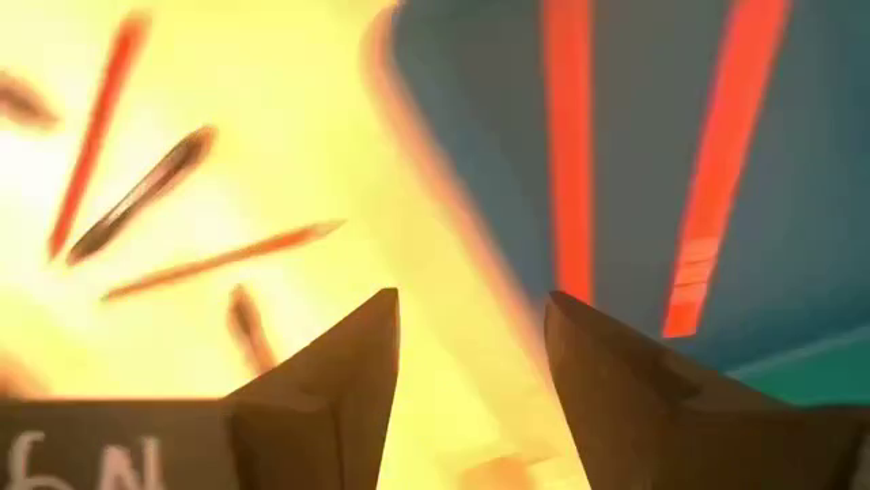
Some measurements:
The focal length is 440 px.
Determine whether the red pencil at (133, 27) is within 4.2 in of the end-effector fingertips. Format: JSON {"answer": false}
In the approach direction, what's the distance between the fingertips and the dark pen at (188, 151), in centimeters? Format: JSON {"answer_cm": 15.1}
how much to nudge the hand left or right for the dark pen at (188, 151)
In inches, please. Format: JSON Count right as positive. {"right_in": -5.8}
